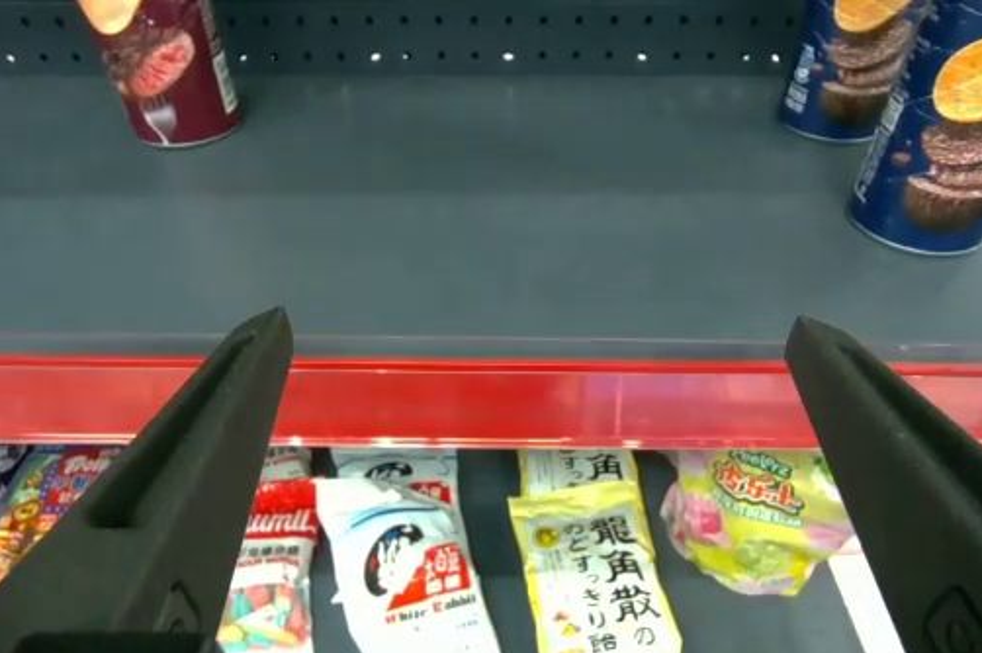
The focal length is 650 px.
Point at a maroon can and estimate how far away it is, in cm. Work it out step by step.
Location: (159, 45)
Endpoints: (111, 80), (222, 48)
Size in the image = √((222 − 111)² + (80 − 48)²) = 116 px
Real size ≈ 5.5 cm
Depth = focal length × real size ÷ size in the image = 650 × 5.5 ÷ 116 = 30.8 cm
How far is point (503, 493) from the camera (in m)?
0.56
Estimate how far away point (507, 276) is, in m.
0.27
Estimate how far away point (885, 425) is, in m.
0.10
